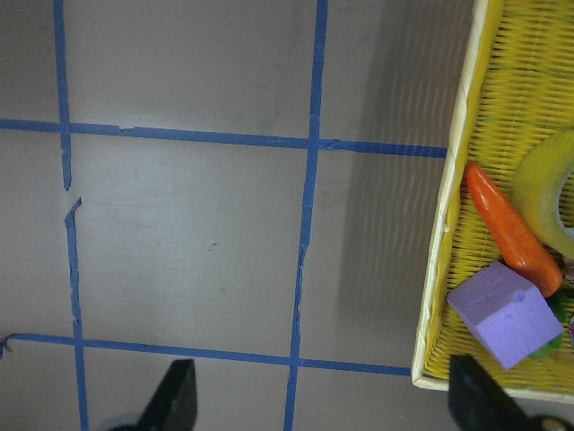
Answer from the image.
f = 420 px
- Distance from the jaw tips to the tape seen at x=543, y=172 along the approach axis (millimeters)? Don't use digits.
- two hundred millimetres
- Move the end effector until it points at the tape seen at x=543, y=172 — how far in each direction, sideways and vertical (millimeters)? Don't use digits.
- right two hundred millimetres, then up seventy-four millimetres
